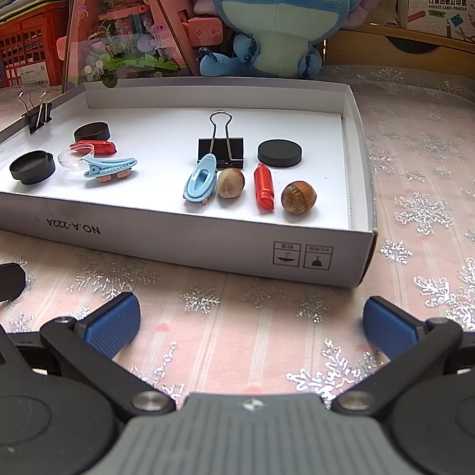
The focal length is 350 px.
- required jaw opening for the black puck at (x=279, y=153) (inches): 1.3
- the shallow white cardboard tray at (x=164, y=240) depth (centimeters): 16.5
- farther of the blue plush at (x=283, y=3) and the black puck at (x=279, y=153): blue plush
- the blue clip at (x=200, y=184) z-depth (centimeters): 22.1
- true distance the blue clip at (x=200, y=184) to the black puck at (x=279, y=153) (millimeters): 68
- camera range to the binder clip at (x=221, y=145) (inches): 9.9
